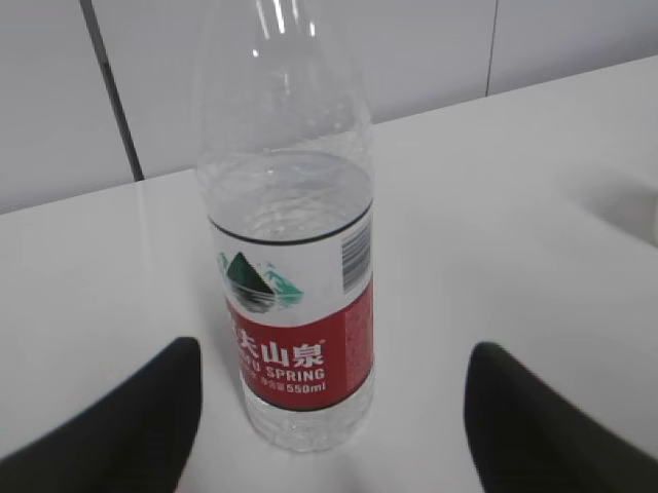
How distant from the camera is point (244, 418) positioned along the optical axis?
0.793ft

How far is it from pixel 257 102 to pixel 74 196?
0.179 m

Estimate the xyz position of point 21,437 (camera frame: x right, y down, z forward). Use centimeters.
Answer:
(-14.5, 9.8, 23.9)

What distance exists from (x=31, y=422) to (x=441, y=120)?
423 mm

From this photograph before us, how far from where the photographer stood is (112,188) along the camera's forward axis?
437 millimetres

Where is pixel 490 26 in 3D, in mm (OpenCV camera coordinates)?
(171, -216, 540)

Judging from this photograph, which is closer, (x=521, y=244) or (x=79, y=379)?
(x=79, y=379)

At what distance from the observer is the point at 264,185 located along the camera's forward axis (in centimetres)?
15.5

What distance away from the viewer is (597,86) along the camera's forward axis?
0.561 meters

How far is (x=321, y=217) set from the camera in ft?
0.519

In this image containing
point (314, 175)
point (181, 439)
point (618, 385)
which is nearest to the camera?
point (181, 439)

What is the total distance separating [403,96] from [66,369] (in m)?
0.405

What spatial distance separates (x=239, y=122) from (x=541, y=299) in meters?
0.304

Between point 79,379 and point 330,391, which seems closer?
point 330,391

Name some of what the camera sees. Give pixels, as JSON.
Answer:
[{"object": "Nongfu Spring mineral water bottle", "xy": [293, 258]}]

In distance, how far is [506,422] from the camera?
0.092 metres

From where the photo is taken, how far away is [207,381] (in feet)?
0.855

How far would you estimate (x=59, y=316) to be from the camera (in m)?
0.307
